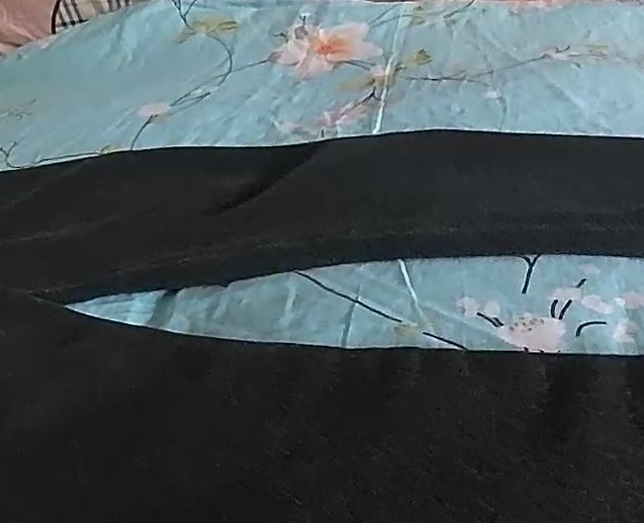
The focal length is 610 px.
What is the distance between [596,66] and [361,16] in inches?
9.85

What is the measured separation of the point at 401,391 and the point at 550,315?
0.226 ft

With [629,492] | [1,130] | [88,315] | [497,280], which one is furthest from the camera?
[1,130]

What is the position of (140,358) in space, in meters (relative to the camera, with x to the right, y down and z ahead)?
(-0.073, 0.038, 0.236)

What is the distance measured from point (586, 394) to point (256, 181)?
24.1cm

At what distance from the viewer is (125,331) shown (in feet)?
0.833

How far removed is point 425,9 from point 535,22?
112 mm

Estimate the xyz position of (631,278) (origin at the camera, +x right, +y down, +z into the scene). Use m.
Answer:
(0.126, 0.001, 0.225)

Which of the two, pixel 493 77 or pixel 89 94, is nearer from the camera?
pixel 493 77

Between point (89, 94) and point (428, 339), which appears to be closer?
point (428, 339)

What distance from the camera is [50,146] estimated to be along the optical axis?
19.64 inches

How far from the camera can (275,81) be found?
52.3 centimetres

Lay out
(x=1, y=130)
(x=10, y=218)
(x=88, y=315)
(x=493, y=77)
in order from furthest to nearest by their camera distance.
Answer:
(x=1, y=130)
(x=493, y=77)
(x=10, y=218)
(x=88, y=315)

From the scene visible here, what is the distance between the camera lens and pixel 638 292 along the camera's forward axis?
217mm

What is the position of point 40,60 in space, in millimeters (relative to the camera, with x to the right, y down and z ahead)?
(-335, -264, 670)

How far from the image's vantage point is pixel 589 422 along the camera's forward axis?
0.158 meters

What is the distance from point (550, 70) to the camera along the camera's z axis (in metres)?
0.425

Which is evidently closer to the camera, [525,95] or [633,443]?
[633,443]

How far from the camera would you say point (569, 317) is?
21.0 centimetres

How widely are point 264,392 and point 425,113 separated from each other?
0.863 ft

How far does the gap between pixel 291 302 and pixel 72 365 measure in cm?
9.8

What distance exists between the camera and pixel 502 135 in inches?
13.09

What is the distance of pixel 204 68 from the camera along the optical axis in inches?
22.42
